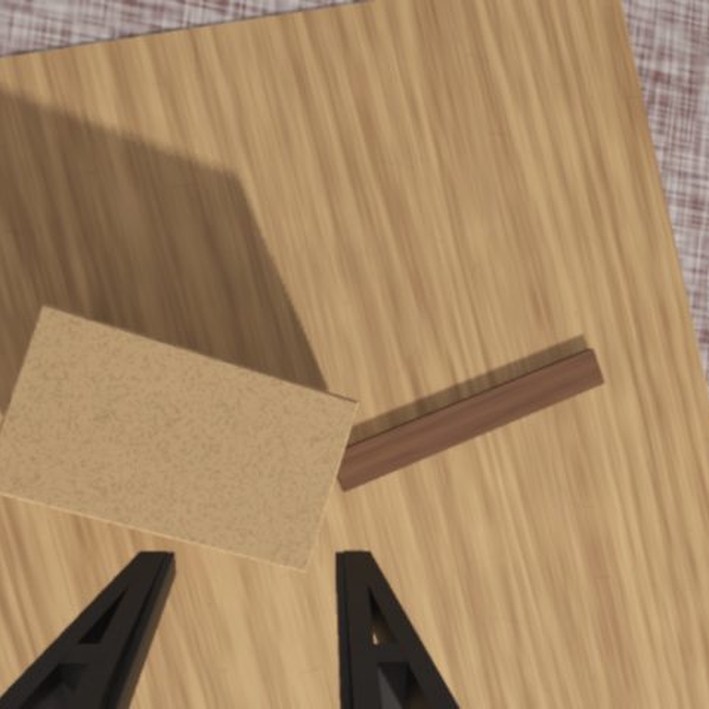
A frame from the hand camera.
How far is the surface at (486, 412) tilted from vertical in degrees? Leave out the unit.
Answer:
90
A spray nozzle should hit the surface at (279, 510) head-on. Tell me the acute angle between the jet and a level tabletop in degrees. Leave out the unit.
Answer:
90
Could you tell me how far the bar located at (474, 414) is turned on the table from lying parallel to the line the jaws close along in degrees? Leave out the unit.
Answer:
20
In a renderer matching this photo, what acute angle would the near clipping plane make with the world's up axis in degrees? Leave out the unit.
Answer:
77
